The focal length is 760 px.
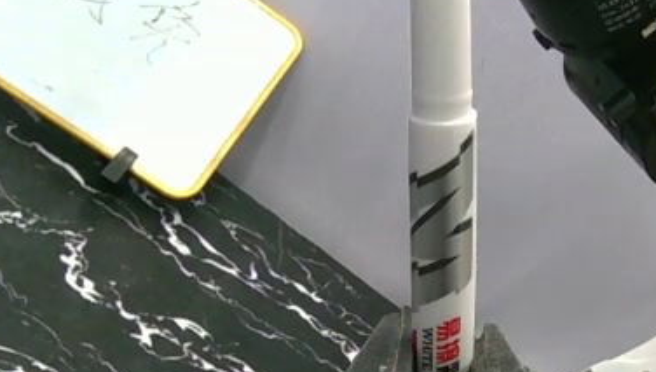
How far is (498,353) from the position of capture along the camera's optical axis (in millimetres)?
118

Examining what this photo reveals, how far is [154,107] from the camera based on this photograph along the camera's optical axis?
63.3cm

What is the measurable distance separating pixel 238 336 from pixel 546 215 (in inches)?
12.83

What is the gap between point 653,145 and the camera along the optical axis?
26.1 cm

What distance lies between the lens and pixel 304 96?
0.74 m

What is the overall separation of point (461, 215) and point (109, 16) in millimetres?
593

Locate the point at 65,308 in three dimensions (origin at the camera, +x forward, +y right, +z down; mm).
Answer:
(486, -157, 75)

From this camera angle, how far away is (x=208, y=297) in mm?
573

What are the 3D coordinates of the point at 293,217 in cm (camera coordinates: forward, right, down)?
(77.7, -3.1, 3.2)

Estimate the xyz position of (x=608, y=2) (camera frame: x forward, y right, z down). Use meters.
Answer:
(0.226, 0.086, -0.057)

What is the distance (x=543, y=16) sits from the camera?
0.790 ft

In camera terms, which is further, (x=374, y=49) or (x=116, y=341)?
(x=374, y=49)

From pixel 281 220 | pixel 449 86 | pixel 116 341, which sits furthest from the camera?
pixel 281 220

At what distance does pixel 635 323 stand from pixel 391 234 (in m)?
0.26

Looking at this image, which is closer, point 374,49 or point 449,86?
point 449,86

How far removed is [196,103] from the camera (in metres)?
0.65

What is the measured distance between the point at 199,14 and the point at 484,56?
25.0 centimetres

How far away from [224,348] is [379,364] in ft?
1.43

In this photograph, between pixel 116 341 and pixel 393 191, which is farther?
pixel 393 191

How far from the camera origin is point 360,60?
71.8cm

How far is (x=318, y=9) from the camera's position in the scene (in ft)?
2.35

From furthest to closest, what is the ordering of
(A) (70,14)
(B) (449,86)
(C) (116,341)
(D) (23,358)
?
(A) (70,14)
(C) (116,341)
(D) (23,358)
(B) (449,86)

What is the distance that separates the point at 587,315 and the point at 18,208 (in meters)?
0.51
